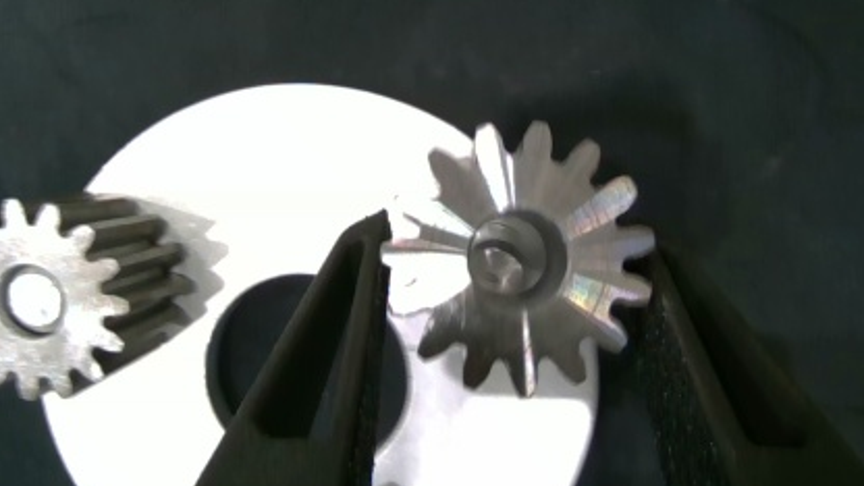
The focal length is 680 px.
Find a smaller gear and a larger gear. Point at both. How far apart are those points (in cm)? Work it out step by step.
Smaller gear: at (63, 287), depth ≈ 13.6 cm
Larger gear: at (520, 219), depth ≈ 10.5 cm
Gap across the image ≈ 9.0 cm
Depth gap = 13.6 − 10.5 = 3.1 cm
Straight-line distance = √(gap across the image² + depth gap²) = √(9.0² + 3.1²) = 9.5 cm
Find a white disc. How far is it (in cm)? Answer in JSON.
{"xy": [271, 165], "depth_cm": 15.4}
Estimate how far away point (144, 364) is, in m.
0.162
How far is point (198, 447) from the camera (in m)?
0.165
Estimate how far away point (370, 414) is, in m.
0.090
